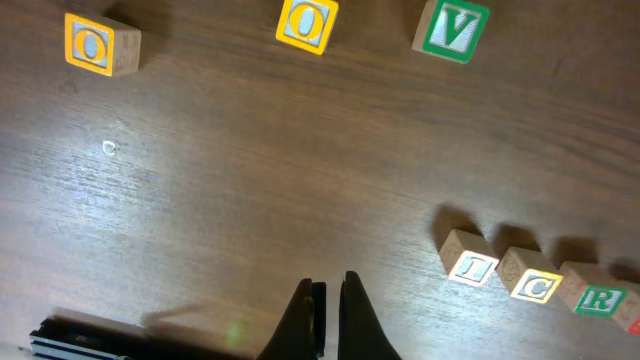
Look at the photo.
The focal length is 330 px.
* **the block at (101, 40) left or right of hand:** left
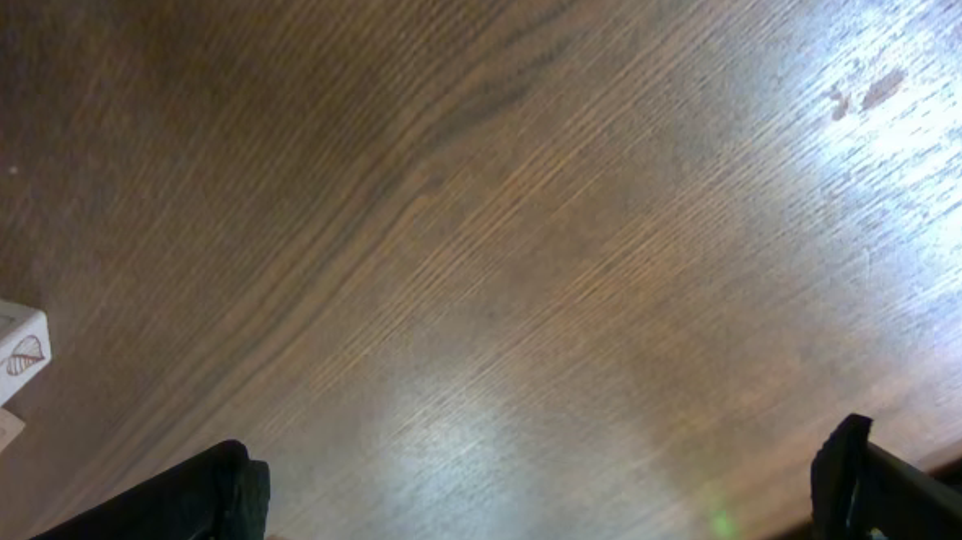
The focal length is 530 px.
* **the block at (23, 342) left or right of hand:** left
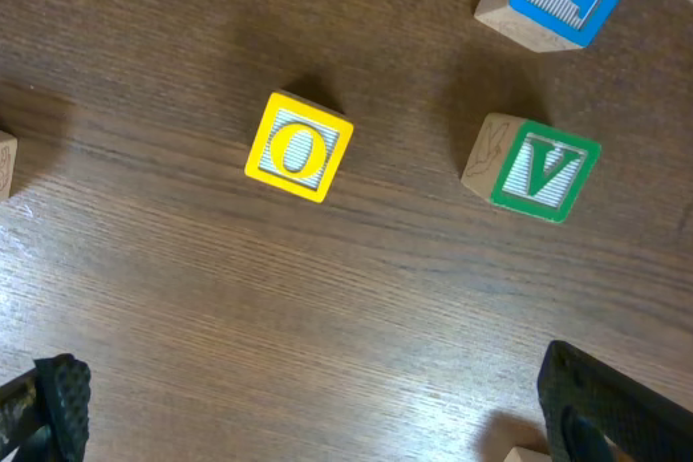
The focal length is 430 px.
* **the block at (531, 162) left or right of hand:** right
